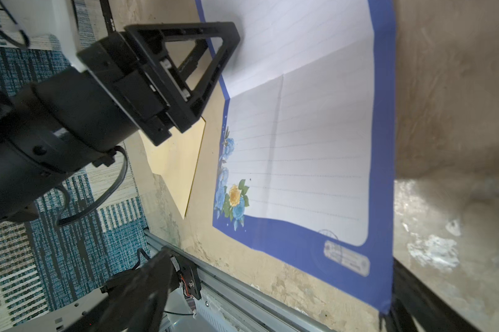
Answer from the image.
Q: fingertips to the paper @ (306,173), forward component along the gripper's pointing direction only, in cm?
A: Around 7.7 cm forward.
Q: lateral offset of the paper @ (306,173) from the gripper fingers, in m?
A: For the paper @ (306,173): 0.025 m right.
